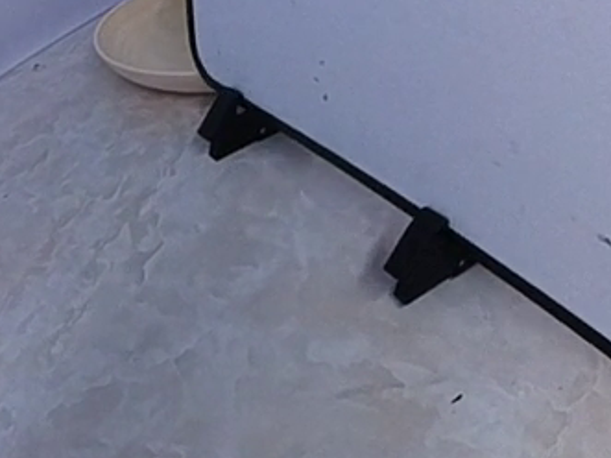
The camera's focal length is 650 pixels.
- the spot at <371, 58> distance from viewpoint: 259 mm.
- viewer distance to the spot at <547, 455>: 216 mm.
- depth at the spot at <469, 386>: 241 mm.
- camera depth of the spot at <111, 396>: 249 mm.
